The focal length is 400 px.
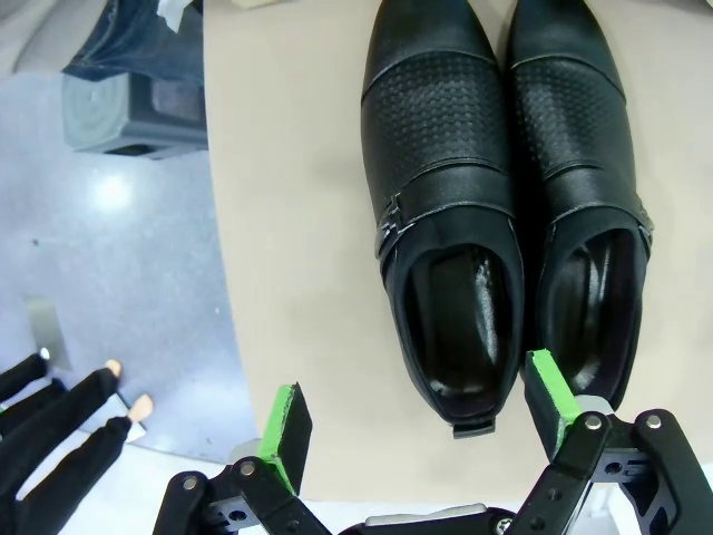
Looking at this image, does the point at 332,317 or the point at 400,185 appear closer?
the point at 400,185

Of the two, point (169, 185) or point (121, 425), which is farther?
point (121, 425)

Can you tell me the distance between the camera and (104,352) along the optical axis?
1486 mm

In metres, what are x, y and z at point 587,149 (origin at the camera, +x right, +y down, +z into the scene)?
(0.114, -0.071, 0.178)

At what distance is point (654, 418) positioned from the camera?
0.278ft

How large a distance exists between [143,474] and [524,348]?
2012 millimetres

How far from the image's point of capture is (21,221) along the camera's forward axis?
4.447ft

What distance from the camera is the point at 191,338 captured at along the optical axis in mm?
1383

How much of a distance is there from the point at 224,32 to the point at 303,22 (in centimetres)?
6.2

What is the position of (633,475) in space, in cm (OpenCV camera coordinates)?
(7.3, 5.1, 8.4)

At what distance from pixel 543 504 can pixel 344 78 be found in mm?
260

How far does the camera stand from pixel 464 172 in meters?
0.178

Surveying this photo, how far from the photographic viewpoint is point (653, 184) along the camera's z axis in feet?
0.763

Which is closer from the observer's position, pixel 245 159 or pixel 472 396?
pixel 472 396

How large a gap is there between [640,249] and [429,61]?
150 millimetres

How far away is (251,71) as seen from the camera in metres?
0.251

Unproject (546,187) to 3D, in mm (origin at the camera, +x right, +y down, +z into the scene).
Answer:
(90, -49, 183)

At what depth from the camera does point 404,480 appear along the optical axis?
332 mm

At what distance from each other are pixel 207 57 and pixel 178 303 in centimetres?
125.0

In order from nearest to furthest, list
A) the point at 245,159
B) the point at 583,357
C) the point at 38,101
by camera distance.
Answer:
the point at 583,357
the point at 245,159
the point at 38,101

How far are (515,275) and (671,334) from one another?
0.664 ft

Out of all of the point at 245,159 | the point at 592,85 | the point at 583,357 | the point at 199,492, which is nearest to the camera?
the point at 199,492

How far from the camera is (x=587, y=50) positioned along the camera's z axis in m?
0.185
